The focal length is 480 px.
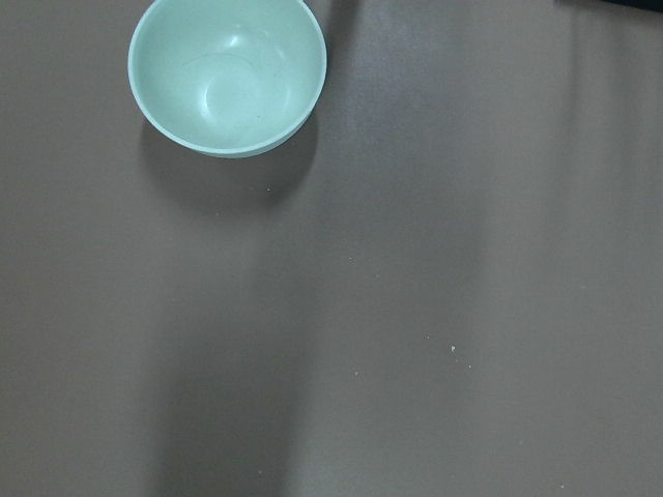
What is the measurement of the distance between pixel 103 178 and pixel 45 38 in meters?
0.130

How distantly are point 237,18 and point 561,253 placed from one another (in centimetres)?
30.6

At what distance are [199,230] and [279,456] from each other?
174 mm

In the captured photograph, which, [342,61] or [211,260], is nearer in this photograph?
[211,260]

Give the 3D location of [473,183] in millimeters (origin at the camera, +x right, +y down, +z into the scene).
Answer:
(110, -49, 373)

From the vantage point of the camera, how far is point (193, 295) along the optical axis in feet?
1.161

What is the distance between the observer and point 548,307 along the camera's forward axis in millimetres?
358

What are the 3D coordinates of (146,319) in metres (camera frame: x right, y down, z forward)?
(-0.136, 0.053, 0.350)

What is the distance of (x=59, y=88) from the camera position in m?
0.379

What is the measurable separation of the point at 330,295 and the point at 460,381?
0.113m

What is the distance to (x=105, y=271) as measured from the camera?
1.166 feet

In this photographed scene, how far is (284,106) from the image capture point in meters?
0.373

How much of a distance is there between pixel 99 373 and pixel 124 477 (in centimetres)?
7.4

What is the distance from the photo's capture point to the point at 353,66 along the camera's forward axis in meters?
0.388

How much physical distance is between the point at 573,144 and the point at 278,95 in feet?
0.777

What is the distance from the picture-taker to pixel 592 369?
351 millimetres

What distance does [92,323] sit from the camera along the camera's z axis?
349 millimetres

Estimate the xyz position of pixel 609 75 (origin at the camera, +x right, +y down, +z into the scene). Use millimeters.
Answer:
(226, -141, 390)

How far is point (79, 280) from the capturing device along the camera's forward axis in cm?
35.4

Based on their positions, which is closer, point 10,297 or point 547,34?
point 10,297

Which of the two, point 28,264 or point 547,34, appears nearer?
point 28,264
